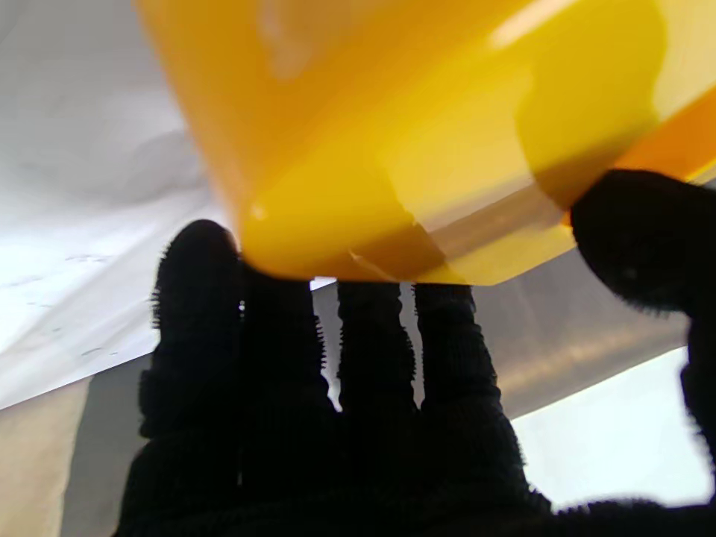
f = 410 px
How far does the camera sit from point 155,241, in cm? approx. 19.4 cm
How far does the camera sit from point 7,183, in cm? approx. 12.6 cm
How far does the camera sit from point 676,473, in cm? approx. 35.0 cm
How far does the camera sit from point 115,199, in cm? approx. 15.3 cm
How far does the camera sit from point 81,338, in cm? approx. 28.1 cm
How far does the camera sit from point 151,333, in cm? approx. 32.8 cm
